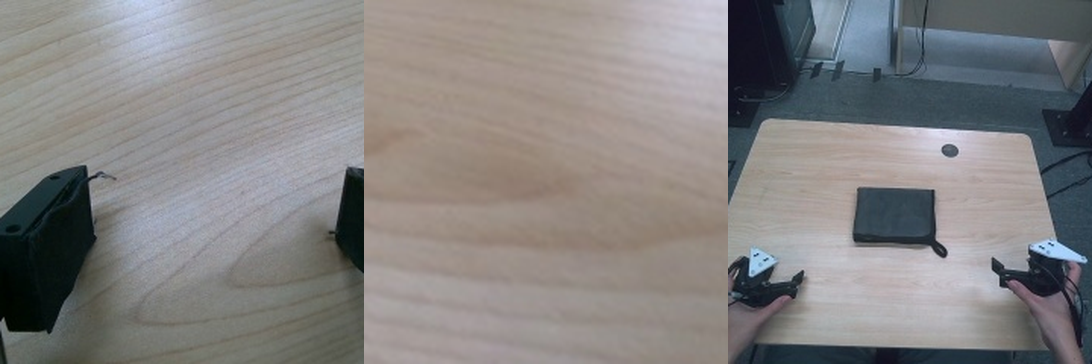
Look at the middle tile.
Which of the spot at pixel [592, 8] or the spot at pixel [397, 303] is the shorter distance from the camera?
=> spot at pixel [397, 303]
Which of the spot at pixel [674, 108] or the spot at pixel [681, 261] is the shorter distance from the camera?
=> spot at pixel [681, 261]
Which of the spot at pixel [433, 43] or the spot at pixel [437, 345] is the shorter distance from the camera?
=> spot at pixel [437, 345]
